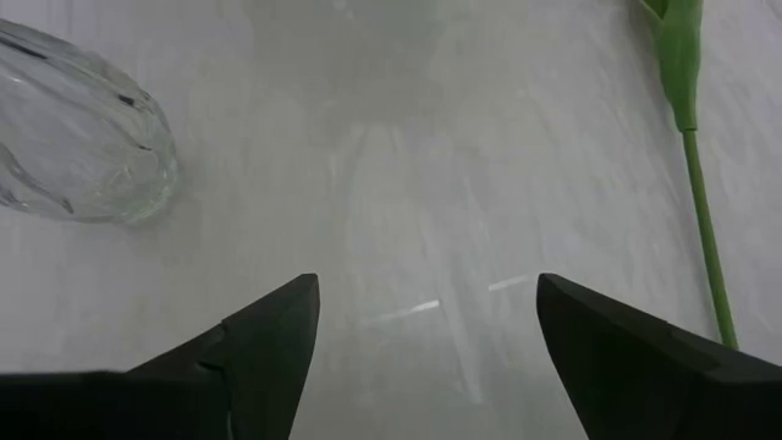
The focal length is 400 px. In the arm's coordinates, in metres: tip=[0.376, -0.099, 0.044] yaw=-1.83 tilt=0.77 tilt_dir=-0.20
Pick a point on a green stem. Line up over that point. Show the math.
Green stem: at (690, 141)
Where the gripper would land: (427, 318)
Offset right in the image ≈ 0.119 m
Offset up in the image ≈ 0.076 m
Image right, in the arm's axes = (cos(yaw), sin(yaw)) = (cos(-1.83), sin(-1.83)) = (-0.256, -0.967)
Image up, in the arm's axes = (-sin(yaw), cos(yaw)) = (0.967, -0.256)
Move = offset right · image right + offset up · image up = 0.119 · (-0.256, -0.967) + 0.076 · (0.967, -0.256) = (0.043, -0.135) m
Target = tip + move = (0.376, -0.099) + (0.043, -0.135) = (0.419, -0.234) m
Distance to move = √(0.043² + (-0.135)²) = 0.142 m
Lined up before the move (within 0.02 m)? 0.142 ≥ 0.02, so no
